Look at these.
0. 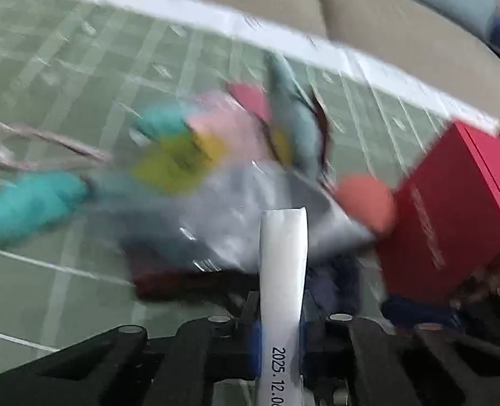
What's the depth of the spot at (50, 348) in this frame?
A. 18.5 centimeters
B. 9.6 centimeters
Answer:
A
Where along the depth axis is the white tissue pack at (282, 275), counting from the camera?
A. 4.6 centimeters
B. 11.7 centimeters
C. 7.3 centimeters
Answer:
B
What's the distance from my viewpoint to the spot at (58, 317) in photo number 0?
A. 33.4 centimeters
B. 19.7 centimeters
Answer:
B
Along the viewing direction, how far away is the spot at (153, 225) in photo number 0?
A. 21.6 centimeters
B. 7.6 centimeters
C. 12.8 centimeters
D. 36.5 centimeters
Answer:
A
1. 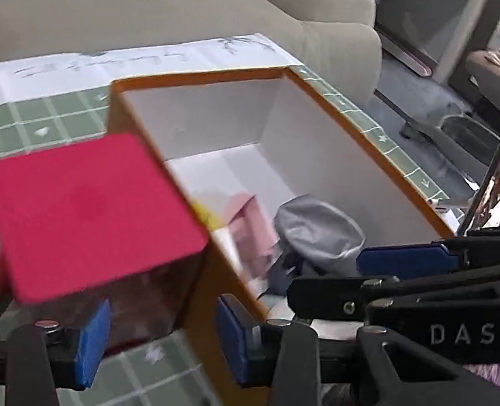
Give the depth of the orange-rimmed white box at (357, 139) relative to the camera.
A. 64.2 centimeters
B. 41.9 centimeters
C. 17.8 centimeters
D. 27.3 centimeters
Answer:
B
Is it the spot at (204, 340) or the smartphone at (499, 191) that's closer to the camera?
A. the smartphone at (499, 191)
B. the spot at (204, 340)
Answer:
B
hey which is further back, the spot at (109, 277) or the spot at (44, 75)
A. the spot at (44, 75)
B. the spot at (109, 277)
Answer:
A
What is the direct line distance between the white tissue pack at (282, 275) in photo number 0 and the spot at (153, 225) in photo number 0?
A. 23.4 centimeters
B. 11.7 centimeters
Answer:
B
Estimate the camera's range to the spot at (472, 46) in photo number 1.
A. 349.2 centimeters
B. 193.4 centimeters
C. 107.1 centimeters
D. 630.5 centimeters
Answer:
B
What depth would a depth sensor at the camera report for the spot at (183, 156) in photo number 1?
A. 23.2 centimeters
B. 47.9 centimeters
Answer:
B
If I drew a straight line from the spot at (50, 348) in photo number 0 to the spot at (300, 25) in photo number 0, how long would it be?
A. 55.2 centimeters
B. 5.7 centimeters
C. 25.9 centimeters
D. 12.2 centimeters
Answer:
A
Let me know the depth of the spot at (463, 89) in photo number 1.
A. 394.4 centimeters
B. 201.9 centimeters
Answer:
B
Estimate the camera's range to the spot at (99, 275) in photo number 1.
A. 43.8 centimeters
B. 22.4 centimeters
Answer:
B
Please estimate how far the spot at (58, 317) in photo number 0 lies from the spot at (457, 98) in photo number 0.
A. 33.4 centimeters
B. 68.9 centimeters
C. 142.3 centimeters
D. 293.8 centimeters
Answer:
B
